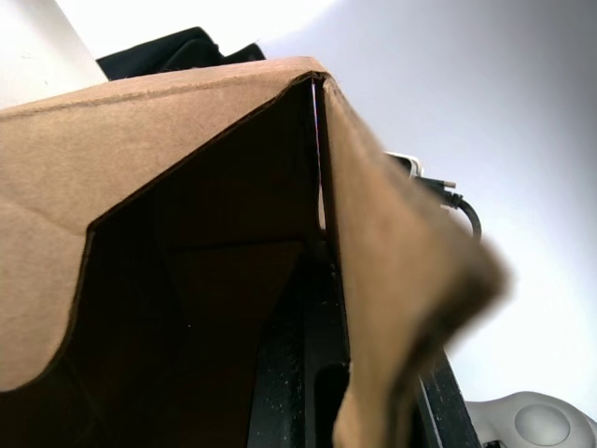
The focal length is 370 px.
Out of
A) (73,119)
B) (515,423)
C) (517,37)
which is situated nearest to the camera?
(73,119)

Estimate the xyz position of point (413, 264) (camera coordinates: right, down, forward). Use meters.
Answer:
(0.013, 0.005, 0.042)

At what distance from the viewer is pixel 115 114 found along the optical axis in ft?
0.168

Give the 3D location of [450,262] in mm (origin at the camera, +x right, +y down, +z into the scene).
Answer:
(14, 4, 35)

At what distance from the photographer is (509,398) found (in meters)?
0.320

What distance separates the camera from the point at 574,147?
816mm

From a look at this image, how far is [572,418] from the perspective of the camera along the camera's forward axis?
0.278 meters

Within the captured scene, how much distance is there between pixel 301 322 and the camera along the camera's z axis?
66 millimetres

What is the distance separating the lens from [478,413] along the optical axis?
0.317 meters

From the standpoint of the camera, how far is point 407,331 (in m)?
0.043

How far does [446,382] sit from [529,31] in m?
1.005

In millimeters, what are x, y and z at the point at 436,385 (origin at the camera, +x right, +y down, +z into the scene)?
(22, 26, 59)

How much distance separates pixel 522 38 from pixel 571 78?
14.1cm

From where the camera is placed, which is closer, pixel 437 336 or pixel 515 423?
pixel 437 336

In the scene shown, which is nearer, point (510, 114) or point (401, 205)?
point (401, 205)

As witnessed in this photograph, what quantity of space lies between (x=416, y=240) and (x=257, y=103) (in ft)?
0.103

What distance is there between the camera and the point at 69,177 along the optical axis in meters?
0.054

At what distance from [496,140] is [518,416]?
0.703 metres

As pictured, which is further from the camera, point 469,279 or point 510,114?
point 510,114

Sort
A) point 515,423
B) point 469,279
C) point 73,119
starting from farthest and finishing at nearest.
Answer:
point 515,423 → point 73,119 → point 469,279

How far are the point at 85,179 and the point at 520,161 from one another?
3.144 ft

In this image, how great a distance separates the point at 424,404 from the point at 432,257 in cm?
3.3

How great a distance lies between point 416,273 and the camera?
0.041 m
